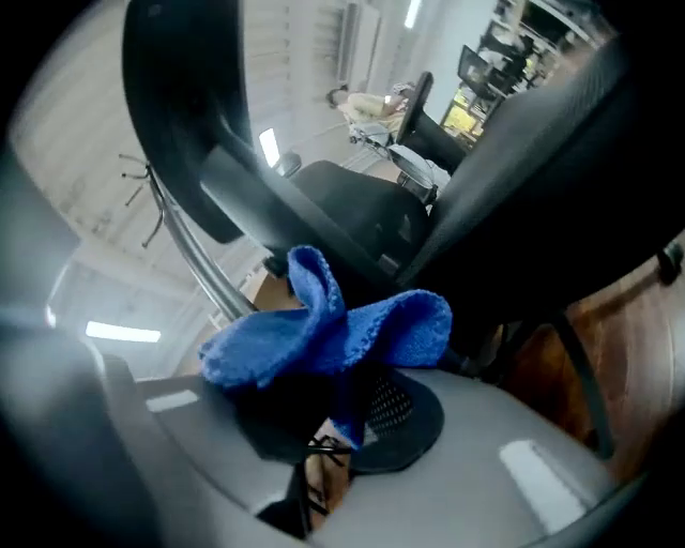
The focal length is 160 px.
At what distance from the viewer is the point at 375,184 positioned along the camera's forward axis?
50.8 centimetres

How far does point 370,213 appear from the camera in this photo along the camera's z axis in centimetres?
43.4

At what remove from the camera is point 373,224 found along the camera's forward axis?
0.421 m

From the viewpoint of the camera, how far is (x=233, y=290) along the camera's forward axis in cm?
23.9

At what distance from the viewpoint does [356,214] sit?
16.78 inches

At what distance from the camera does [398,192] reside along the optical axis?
1.634 feet

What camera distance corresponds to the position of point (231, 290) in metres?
0.237

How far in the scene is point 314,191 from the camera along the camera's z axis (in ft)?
1.611
